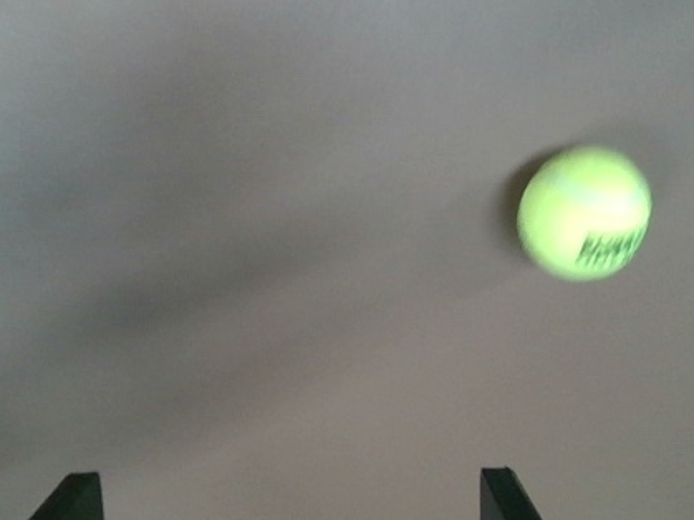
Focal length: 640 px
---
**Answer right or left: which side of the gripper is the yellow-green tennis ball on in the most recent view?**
Right

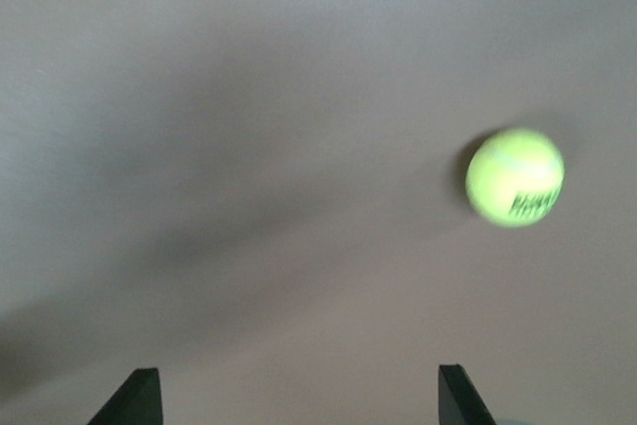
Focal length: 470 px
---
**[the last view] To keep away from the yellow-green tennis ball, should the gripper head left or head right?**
Left

